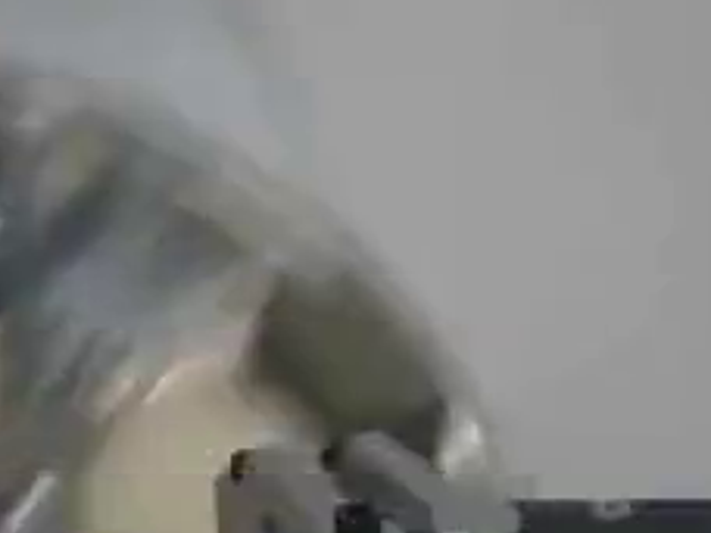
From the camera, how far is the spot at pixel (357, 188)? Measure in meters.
About 0.701 meters.
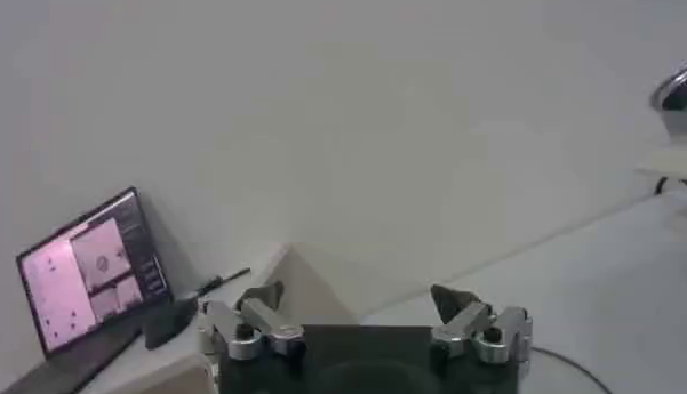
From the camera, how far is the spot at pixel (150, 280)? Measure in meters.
About 0.732 meters.
